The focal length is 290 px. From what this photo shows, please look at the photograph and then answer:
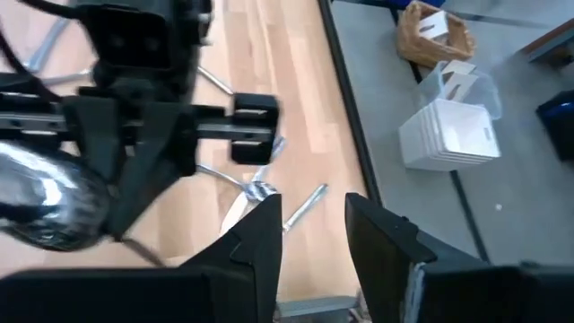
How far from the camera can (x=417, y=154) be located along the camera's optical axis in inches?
63.54

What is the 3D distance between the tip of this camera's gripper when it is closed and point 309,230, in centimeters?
42.2

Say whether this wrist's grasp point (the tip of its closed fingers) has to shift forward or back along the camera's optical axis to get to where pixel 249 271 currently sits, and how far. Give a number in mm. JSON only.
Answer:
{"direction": "back", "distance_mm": 52}

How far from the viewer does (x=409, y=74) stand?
200.2cm

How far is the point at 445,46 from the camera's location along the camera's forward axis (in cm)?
183.7

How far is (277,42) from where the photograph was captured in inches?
25.07

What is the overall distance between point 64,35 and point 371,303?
2.064 feet

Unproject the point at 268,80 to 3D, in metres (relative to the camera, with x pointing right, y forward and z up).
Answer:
(-0.035, 0.596, 0.161)

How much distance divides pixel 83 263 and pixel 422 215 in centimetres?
164.5

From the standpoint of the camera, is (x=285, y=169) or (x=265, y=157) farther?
(x=285, y=169)

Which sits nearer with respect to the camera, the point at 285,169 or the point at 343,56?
the point at 285,169

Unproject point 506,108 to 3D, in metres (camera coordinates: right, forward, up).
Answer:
(1.693, 2.214, 0.392)

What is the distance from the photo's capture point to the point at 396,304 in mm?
68

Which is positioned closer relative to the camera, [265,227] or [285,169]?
[265,227]

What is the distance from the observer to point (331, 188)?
1.828ft

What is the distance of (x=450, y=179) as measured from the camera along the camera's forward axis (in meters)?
1.798

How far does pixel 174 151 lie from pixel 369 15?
225.8cm

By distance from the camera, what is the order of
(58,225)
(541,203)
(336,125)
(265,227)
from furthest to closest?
(541,203) → (336,125) → (58,225) → (265,227)

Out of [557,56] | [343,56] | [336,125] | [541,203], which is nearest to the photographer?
[336,125]

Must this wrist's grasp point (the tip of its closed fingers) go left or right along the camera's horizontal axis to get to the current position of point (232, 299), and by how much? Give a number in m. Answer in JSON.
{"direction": "left", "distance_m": 0.019}

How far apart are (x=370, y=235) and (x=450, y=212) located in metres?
1.912

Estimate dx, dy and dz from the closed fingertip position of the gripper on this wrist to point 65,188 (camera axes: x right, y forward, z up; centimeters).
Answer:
(-10.3, 1.2, 0.6)

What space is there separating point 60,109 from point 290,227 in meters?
0.386

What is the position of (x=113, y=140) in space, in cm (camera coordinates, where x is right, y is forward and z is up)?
(-9.3, 15.7, 1.0)

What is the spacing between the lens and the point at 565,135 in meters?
2.157

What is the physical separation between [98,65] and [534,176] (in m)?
2.664

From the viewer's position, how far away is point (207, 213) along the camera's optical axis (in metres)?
0.471
